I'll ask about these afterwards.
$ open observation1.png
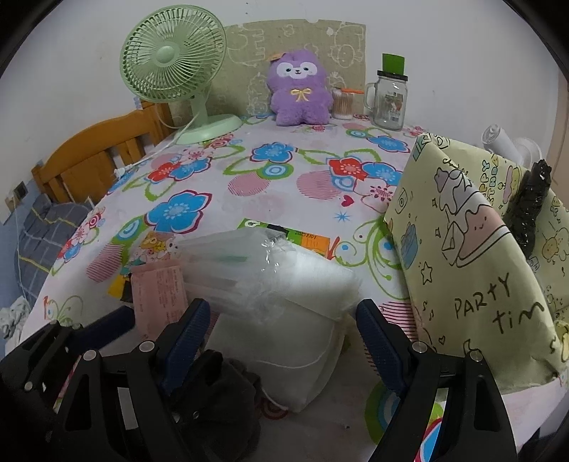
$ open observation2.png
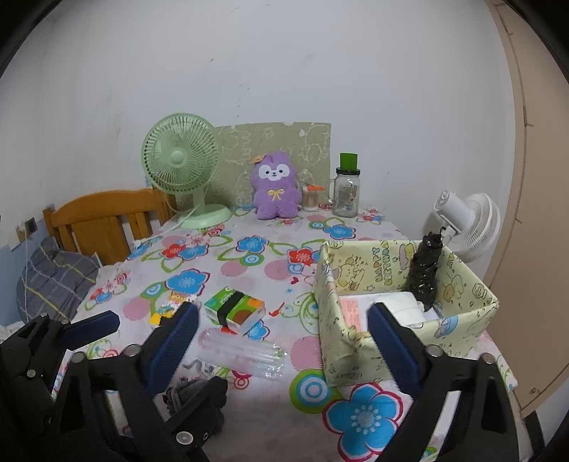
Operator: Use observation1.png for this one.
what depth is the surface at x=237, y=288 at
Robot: Roughly 4.7 inches
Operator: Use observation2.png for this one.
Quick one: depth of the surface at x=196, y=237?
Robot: Roughly 21.2 inches
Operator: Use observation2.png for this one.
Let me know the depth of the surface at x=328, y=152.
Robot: Roughly 26.6 inches
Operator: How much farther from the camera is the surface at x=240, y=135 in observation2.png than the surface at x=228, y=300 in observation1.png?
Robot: 20.9 inches
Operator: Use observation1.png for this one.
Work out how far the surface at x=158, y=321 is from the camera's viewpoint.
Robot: Roughly 4.4 inches
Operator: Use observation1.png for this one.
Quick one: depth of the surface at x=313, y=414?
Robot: Roughly 3.8 inches
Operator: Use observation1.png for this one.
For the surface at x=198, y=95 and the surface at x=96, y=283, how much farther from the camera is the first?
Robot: Roughly 8.5 inches
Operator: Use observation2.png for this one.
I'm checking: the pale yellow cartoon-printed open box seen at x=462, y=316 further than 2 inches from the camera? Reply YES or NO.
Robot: YES
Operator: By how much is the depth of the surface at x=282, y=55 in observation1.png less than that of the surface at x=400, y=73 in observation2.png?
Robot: 5.5 inches
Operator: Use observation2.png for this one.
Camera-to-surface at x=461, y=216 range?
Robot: Roughly 22.8 inches
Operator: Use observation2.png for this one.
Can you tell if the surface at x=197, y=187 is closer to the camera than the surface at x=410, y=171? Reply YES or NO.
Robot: YES
